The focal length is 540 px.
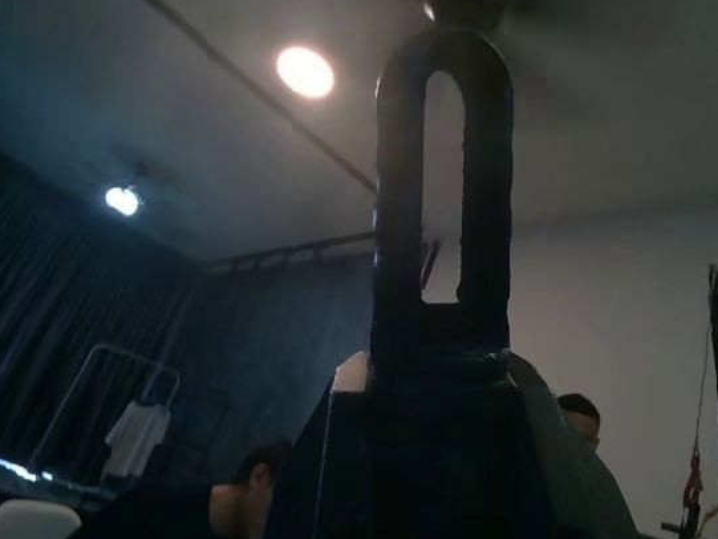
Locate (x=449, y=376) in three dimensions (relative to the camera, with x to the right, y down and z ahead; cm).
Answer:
(1.4, 1.6, 8.2)

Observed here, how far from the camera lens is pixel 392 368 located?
8.3 centimetres

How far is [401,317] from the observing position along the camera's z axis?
87 mm

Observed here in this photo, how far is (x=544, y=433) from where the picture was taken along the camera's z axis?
7.5 cm

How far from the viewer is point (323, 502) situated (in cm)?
7.3

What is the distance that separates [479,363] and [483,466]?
0.015m

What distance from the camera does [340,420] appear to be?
7.7cm

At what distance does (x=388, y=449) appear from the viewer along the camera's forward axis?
0.262ft

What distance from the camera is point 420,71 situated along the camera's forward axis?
8.1 centimetres

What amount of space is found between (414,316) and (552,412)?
0.026m

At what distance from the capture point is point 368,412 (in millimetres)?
79

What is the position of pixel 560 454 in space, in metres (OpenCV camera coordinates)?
(0.027, 0.025, 0.072)

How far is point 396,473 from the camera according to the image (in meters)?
0.080

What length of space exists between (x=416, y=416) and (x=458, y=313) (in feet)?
0.059

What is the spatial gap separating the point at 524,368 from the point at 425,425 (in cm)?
2.0

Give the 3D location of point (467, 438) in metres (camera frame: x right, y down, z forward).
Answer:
(0.016, 0.025, 0.079)
